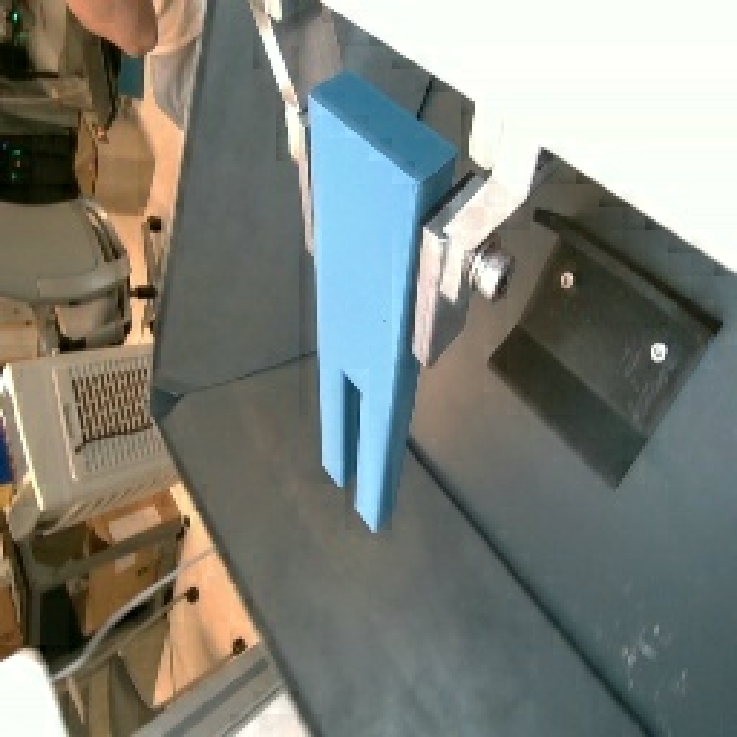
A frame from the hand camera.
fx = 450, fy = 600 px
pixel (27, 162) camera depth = 2742 millimeters.
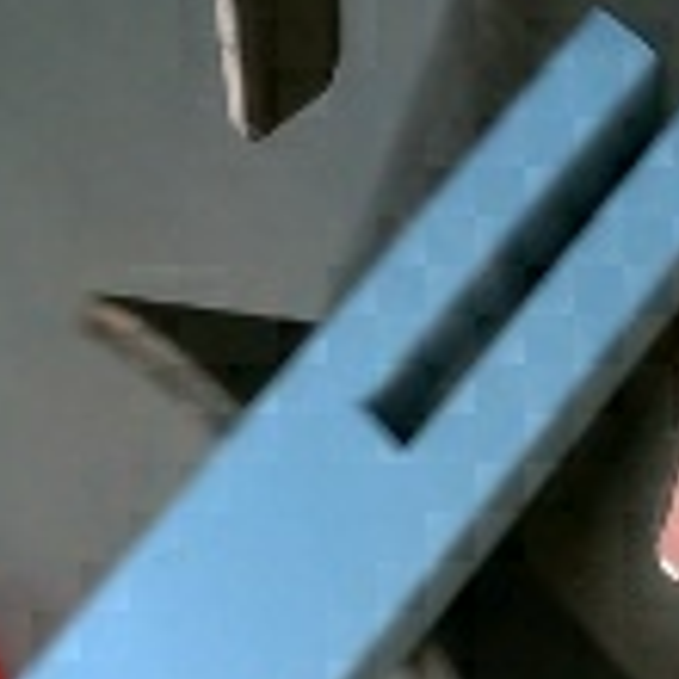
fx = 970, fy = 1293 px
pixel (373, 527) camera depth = 155 millimeters.
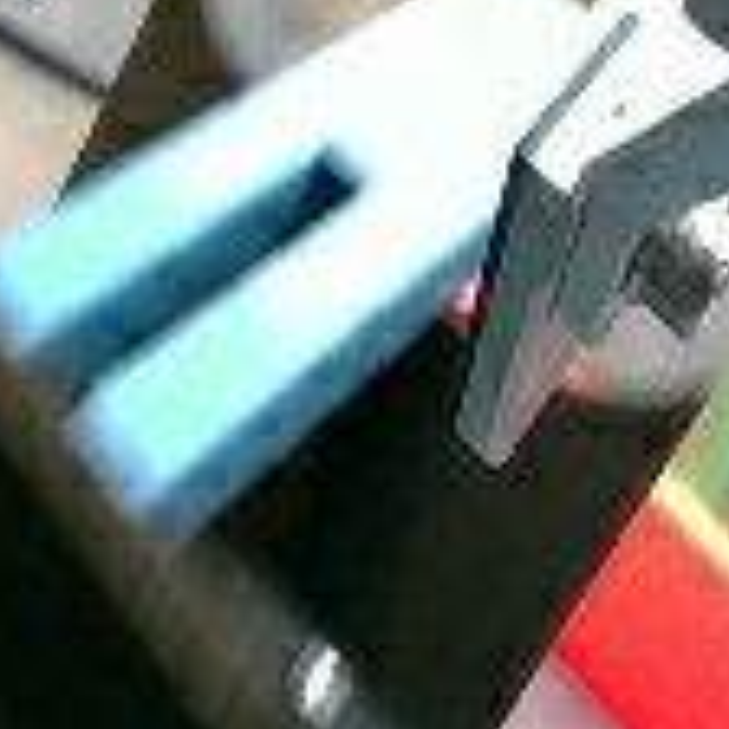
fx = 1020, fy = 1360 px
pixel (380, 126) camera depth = 180 millimeters.
